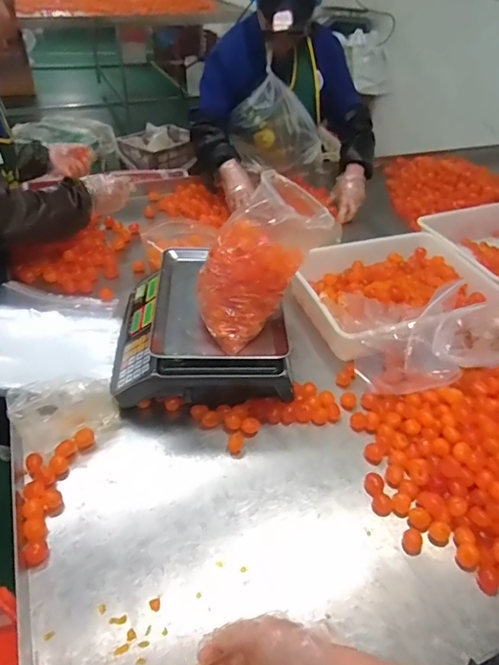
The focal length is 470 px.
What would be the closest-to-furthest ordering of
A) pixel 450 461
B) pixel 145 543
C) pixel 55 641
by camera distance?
pixel 55 641, pixel 145 543, pixel 450 461

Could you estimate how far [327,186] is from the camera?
158.5 centimetres

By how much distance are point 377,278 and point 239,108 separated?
2.241 ft

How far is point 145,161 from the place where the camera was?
257.3 centimetres

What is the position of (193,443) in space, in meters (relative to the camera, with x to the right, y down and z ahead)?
(-0.096, 0.190, 0.809)

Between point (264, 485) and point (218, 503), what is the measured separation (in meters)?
0.080

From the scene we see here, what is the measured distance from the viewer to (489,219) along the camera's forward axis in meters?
1.353

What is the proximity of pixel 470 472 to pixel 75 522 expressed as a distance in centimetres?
60.8

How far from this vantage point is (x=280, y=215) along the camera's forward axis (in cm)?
69.9

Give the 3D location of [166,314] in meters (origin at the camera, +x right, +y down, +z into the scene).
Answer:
(-0.152, -0.034, 0.860)

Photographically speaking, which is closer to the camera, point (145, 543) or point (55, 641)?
point (55, 641)

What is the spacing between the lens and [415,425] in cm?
82.2

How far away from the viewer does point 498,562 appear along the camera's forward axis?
0.656 m

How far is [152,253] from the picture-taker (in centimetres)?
109.9

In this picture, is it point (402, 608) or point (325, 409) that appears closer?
point (402, 608)

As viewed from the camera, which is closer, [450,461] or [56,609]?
[56,609]

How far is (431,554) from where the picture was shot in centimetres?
69.1

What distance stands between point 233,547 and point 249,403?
25.7 centimetres

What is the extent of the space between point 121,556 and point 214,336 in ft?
1.175

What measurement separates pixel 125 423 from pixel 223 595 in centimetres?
33.0

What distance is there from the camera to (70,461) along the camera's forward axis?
762 millimetres

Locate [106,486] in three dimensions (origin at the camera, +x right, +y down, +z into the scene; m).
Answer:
(-0.225, 0.242, 0.740)

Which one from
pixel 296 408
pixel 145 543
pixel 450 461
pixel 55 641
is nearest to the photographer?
pixel 55 641
